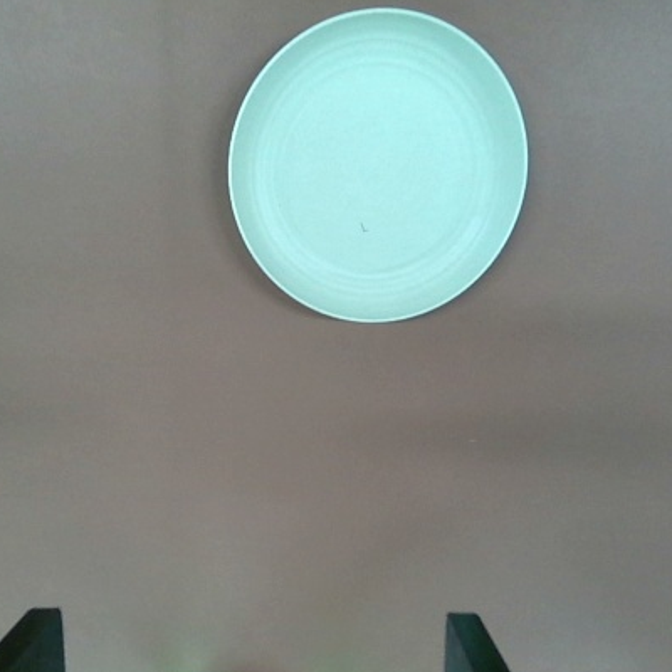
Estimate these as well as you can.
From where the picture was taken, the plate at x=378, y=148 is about 50.0cm away.
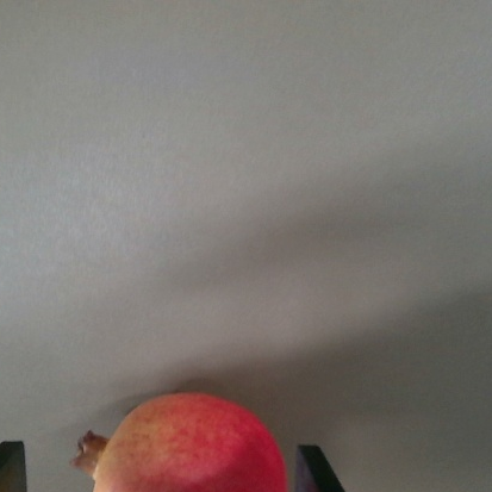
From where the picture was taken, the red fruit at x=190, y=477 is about 15.4cm away.
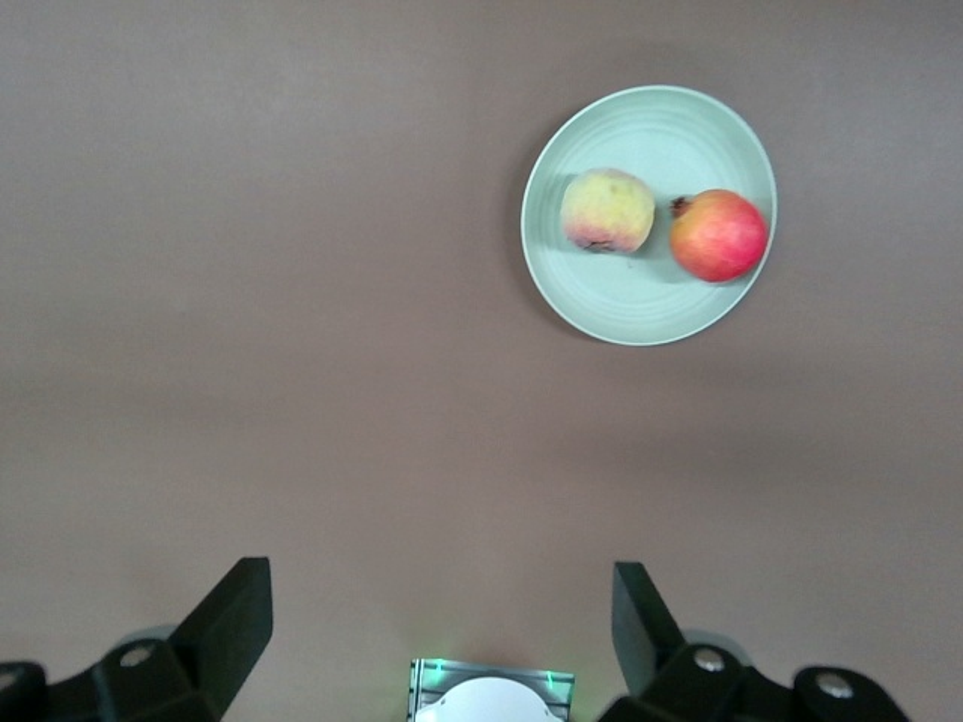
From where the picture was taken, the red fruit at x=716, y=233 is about 47.4cm away.
